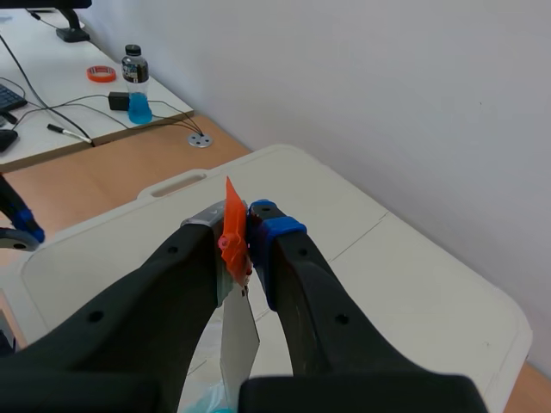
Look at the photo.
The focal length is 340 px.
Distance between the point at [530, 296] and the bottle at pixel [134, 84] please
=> approx 42.2 in
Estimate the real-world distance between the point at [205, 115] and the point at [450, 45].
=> approx 31.2 in
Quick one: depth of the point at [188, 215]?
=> I'd say 20.6 in.
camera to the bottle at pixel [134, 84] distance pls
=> It's about 37.3 in away.
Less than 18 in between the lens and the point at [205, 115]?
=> Nope.
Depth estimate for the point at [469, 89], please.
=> It's 21.9 in away.
